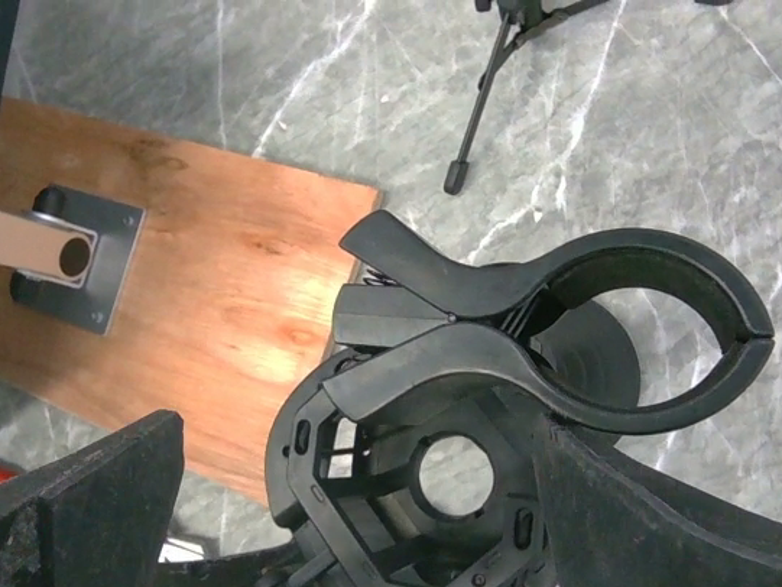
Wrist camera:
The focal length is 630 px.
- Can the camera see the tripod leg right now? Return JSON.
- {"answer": true}
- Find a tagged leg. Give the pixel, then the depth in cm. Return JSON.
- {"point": null, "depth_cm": null}
